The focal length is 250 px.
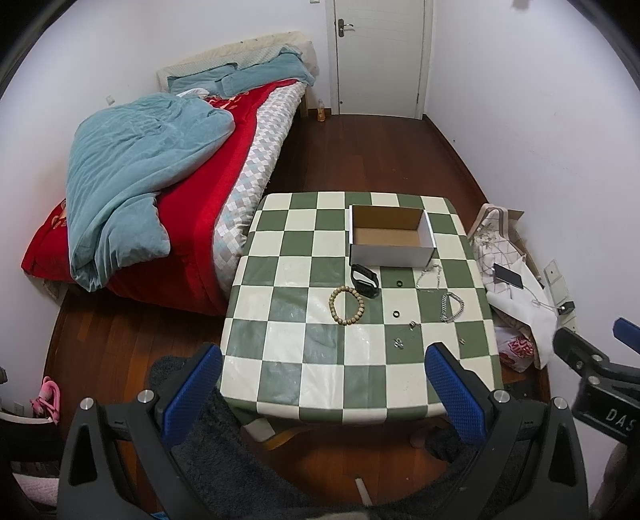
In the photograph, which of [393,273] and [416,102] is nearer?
[393,273]

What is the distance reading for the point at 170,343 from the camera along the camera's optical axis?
893 mm

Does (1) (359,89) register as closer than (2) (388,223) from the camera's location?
No

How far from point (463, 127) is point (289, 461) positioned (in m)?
2.145

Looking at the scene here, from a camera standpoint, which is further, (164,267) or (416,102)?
(416,102)

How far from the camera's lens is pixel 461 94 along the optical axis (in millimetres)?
1220

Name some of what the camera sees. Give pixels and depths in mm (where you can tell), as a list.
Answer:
- bed (168,192): 663 mm
- empty white cardboard box (390,236): 585 mm
- shut door (380,55)
- green-and-white checked table (279,352): 441 mm
- wooden bead bracelet (347,305)
- thick silver chain (452,307)

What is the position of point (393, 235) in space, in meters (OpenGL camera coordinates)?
(0.177, 0.091, -0.588)

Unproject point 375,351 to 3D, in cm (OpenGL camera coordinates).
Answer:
(9.9, -14.8, -43.4)

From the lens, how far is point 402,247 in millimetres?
479

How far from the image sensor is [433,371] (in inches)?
3.87

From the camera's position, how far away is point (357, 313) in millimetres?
474

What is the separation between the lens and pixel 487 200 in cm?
121.1

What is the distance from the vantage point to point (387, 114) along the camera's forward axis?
2094 mm

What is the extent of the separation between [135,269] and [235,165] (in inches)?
19.29

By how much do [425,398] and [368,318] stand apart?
0.635 feet

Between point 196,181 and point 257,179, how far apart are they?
0.694 feet

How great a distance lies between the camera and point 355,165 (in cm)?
155.1
